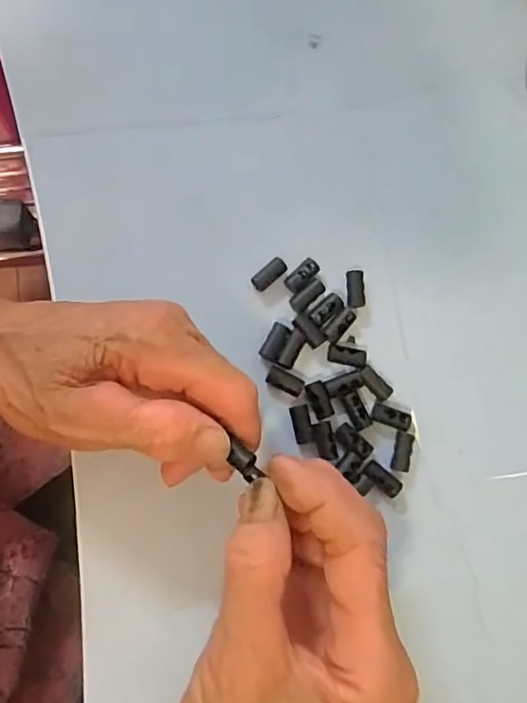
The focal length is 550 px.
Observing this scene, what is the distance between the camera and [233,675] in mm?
177

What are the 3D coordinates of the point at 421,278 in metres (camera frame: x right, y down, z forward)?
(0.124, -0.058, 0.435)

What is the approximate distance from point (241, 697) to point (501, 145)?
1.164 ft

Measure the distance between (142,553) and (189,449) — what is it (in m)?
0.079

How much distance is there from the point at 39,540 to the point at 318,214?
0.297 metres

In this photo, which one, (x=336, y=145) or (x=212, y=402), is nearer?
(x=212, y=402)

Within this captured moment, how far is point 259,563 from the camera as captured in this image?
0.188 m

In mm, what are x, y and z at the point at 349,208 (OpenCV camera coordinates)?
(66, -111, 420)

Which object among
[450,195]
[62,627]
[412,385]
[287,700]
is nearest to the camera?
[287,700]

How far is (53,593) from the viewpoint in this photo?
0.362 m

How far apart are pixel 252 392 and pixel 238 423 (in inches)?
0.52

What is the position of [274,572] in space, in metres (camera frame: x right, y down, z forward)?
(0.004, 0.073, 0.191)

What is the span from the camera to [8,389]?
201 millimetres

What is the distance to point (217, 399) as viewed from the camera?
8.31 inches

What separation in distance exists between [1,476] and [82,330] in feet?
0.698

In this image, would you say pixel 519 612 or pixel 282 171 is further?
pixel 282 171

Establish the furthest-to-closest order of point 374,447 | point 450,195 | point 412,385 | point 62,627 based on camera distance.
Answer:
point 412,385 > point 450,195 > point 62,627 > point 374,447

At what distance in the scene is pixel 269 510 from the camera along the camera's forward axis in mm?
198

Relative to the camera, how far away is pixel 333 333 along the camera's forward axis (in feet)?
0.885

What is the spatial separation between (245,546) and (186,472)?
0.052m

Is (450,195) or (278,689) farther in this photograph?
(450,195)

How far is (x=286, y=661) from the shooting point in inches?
7.28

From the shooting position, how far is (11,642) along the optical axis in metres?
0.331
